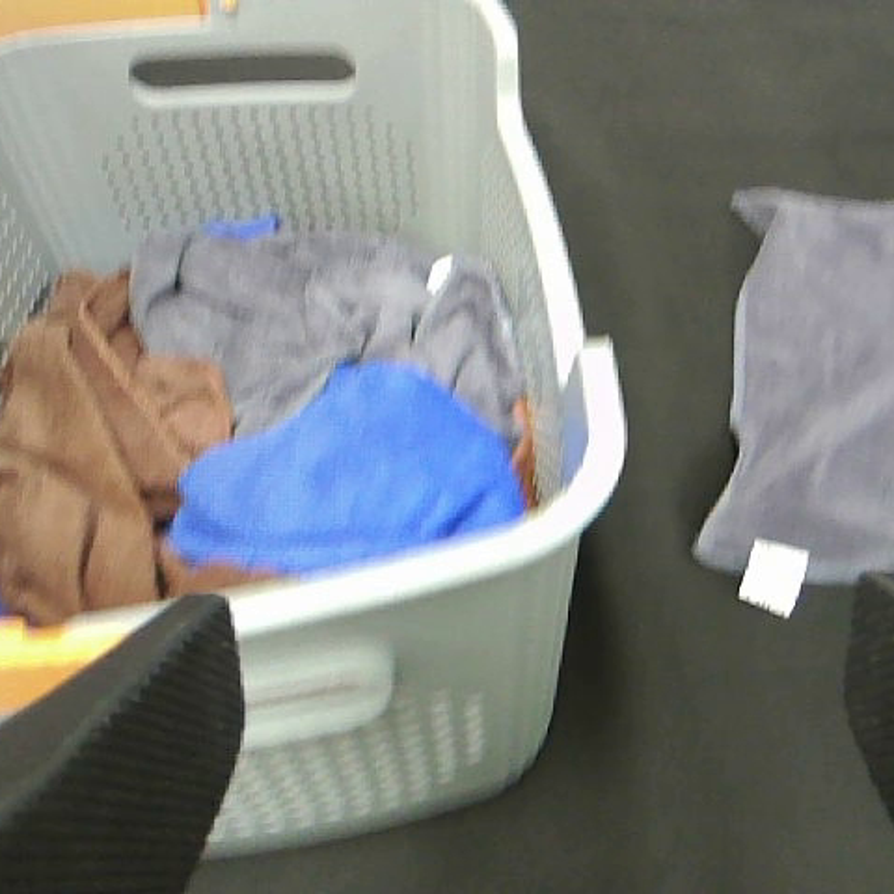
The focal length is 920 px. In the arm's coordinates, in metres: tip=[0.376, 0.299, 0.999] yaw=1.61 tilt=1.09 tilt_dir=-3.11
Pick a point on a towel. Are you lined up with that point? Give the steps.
Towel: at (280, 308)
Where the gripper would land if it went straight down: below the image
Offset right in the image ≈ -0.123 m
Offset up in the image ≈ 0.295 m
Image right, in the arm's axes = (cos(yaw), sin(yaw)) = (cos(1.61), sin(1.61)) = (-0.039, 0.999)
Image up, in the arm's axes = (-sin(yaw), cos(yaw)) = (-0.999, -0.039)
Move = offset right × image right + offset up × image up = -0.123 × (-0.039, 0.999) + 0.295 × (-0.999, -0.039) = (-0.290, -0.134) m
Goal = tip + move = (0.376, 0.299) + (-0.290, -0.134) = (0.086, 0.165) m
Length of the move = √((-0.290)² + (-0.134)²) = 0.319 m
Lined up (within 0.02 m)? 0.319 ≥ 0.02, so no
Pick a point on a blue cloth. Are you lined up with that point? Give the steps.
Blue cloth: at (386, 466)
Where the gripper would land if it went straight down: below the image
Offset right in the image ≈ -0.057 m
Offset up in the image ≈ 0.190 m
Image right, in the arm's axes = (cos(yaw), sin(yaw)) = (cos(1.61), sin(1.61)) = (-0.039, 0.999)
Image up, in the arm's axes = (-sin(yaw), cos(yaw)) = (-0.999, -0.039)
Move = offset right × image right + offset up × image up = -0.057 × (-0.039, 0.999) + 0.190 × (-0.999, -0.039) = (-0.188, -0.064) m
Goal = tip + move = (0.376, 0.299) + (-0.188, -0.064) = (0.188, 0.235) m
Length of the move = √((-0.188)² + (-0.064)²) = 0.199 m
Lined up (within 0.02 m)? 0.199 ≥ 0.02, so no
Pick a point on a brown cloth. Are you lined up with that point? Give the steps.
Brown cloth: at (56, 492)
Where the gripper would land if it went straight down: below the image
Offset right in the image ≈ -0.185 m
Offset up in the image ≈ 0.165 m
Image right, in the arm's axes = (cos(yaw), sin(yaw)) = (cos(1.61), sin(1.61)) = (-0.039, 0.999)
Image up, in the arm's axes = (-sin(yaw), cos(yaw)) = (-0.999, -0.039)
Move = offset right × image right + offset up × image up = -0.185 × (-0.039, 0.999) + 0.165 × (-0.999, -0.039) = (-0.158, -0.191) m
Goal = tip + move = (0.376, 0.299) + (-0.158, -0.191) = (0.218, 0.108) m
Length of the move = √((-0.158)² + (-0.191)²) = 0.248 m
Lined up (within 0.02 m)? 0.248 ≥ 0.02, so no
